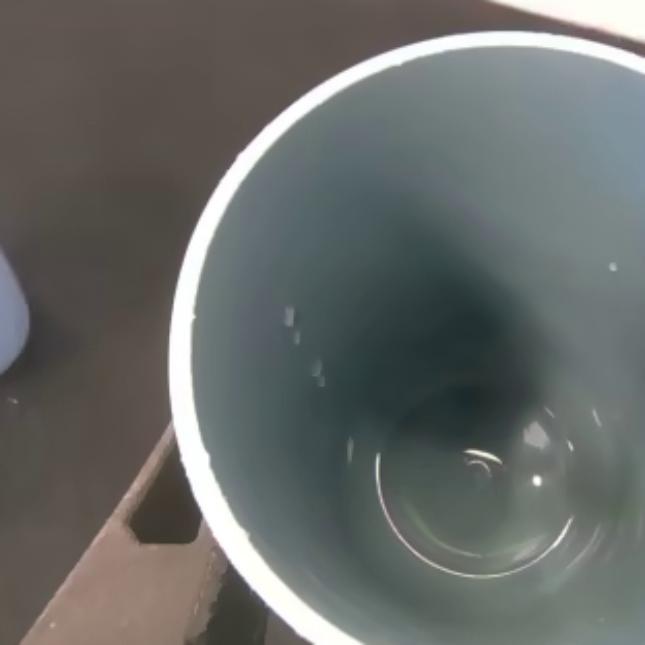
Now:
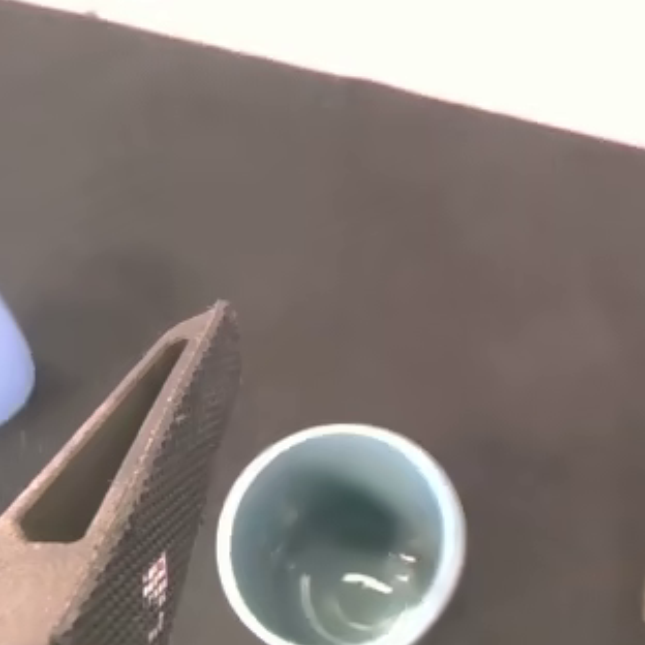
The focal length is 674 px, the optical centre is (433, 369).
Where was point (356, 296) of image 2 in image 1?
hidden
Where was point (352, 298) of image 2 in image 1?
hidden
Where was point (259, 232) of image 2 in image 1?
hidden
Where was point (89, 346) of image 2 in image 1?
[96, 290]
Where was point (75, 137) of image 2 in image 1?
[79, 42]
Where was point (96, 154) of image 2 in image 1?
[103, 62]
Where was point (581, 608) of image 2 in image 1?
out of view
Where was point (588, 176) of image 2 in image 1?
out of view
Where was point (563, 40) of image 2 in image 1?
out of view
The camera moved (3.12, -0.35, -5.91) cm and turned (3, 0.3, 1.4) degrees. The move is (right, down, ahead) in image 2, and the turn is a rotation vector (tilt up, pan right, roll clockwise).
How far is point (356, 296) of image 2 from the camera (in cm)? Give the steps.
Match in image 1: hidden, so can't triangulate
Estimated depth ≈ 36.2 cm
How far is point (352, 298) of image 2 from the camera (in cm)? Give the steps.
Match in image 1: hidden, so can't triangulate
Estimated depth ≈ 36.1 cm
